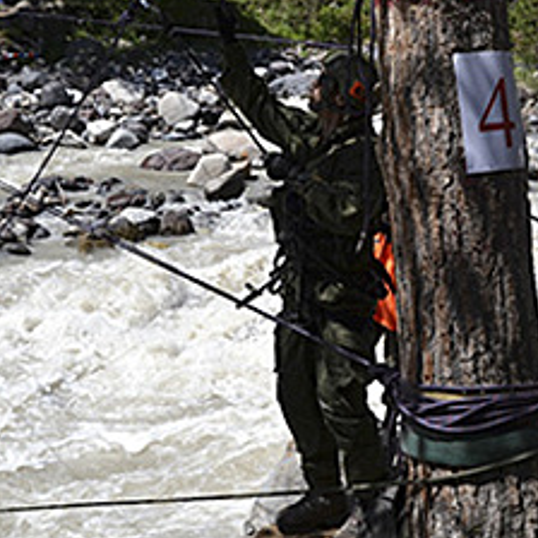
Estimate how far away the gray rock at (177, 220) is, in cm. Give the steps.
Edges: (159, 222), (193, 223)
Physical size ≈ 34.9 cm
Apparent size = √((193 − 159)² + (223 − 222)²) = 34 px
Focal length ≈ 1060 px
Depth = focal length × physical size ÷ apparent size = 1060 × 34.9 ÷ 34 = 1088.1 cm
